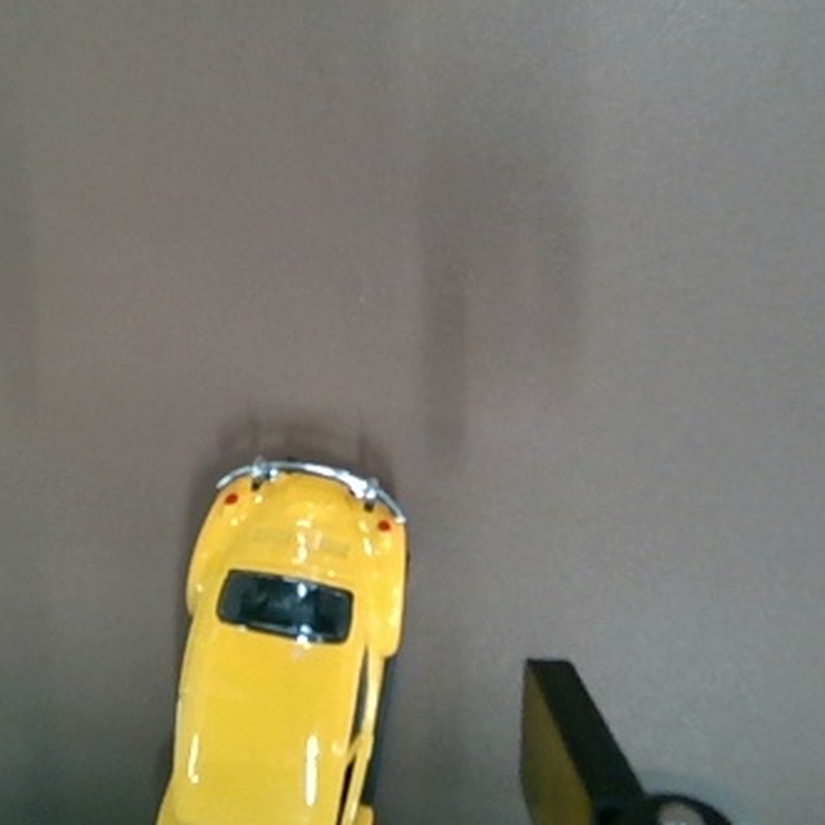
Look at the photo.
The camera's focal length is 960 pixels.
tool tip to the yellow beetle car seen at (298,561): 1 in
